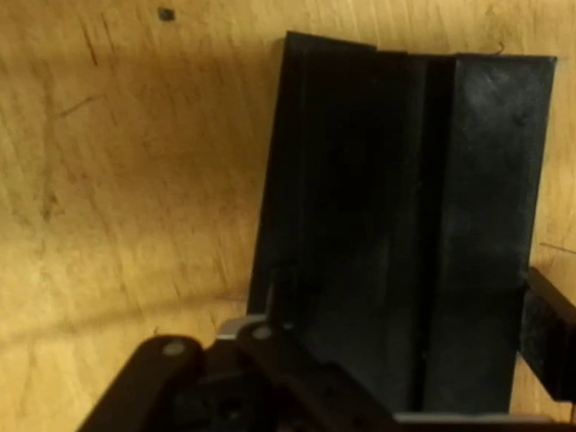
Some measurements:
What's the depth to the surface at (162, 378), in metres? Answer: That's 0.10m.
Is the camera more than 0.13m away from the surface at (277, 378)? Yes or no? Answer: No.
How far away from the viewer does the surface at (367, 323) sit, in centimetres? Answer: 15cm, roughly.
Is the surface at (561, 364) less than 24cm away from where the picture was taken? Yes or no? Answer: Yes.
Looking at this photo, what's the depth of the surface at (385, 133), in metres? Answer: 0.14m.
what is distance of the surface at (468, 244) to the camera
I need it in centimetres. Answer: 14cm, roughly.
